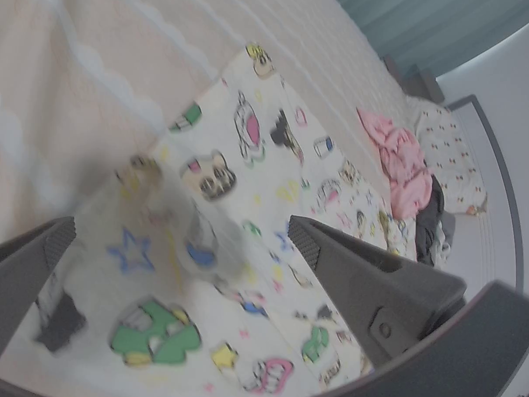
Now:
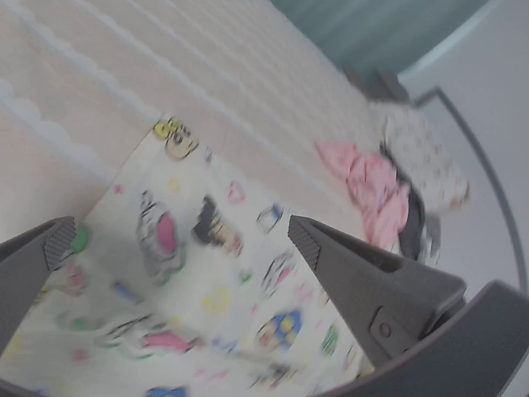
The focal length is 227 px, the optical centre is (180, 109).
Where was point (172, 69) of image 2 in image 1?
[250, 13]
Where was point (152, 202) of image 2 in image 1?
[244, 100]
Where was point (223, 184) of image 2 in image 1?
[292, 107]
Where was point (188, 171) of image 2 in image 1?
[268, 87]
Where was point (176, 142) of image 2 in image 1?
[262, 63]
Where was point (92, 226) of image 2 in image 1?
[202, 107]
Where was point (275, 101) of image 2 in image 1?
[326, 63]
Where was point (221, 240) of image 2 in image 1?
[292, 145]
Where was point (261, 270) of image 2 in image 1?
[316, 185]
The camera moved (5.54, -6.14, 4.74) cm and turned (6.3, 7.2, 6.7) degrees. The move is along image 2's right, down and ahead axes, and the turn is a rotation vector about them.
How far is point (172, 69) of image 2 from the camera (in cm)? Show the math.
Same point in image 1: (250, 13)
Lens distortion: too large to triangulate
Depth by eye ≈ 27.7 cm
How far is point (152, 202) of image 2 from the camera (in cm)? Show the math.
Same point in image 1: (244, 100)
Lens distortion: small
Without the rotation = (244, 100) rotated by (-6.3, -7.2, -6.7) degrees = (214, 119)
Parallax in y = 119 − 202 = -83 px
Pixels from centre = 119 − 109 = 10 px
Depth = (focal length × move down − pixels from centre × move ahead) / parallax = (227 × (-6.14) − 10 × 4.74) / (-83) = (-1393.78 − 47.4) / (-83) = -1441.18 / (-83) = 17.4 cm
